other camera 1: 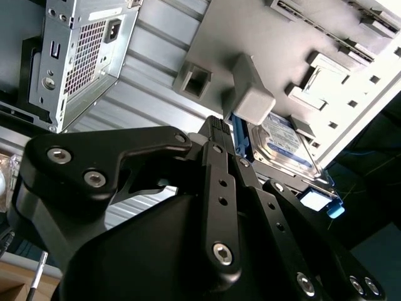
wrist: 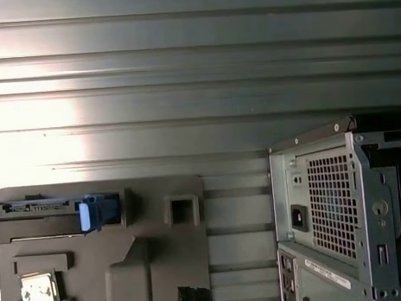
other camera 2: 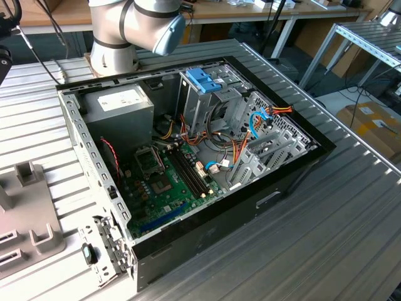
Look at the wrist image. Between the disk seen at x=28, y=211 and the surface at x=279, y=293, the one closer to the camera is the disk seen at x=28, y=211.
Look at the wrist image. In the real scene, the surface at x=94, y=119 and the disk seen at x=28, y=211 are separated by 178 mm, point to point.
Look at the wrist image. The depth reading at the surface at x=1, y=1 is 367 mm.
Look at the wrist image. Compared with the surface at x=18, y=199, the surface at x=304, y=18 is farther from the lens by 65 mm.
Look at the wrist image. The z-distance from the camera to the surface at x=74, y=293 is 336 mm.
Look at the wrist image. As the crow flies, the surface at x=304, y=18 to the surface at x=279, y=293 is 305 mm.
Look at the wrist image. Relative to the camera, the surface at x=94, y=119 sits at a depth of 364 mm.
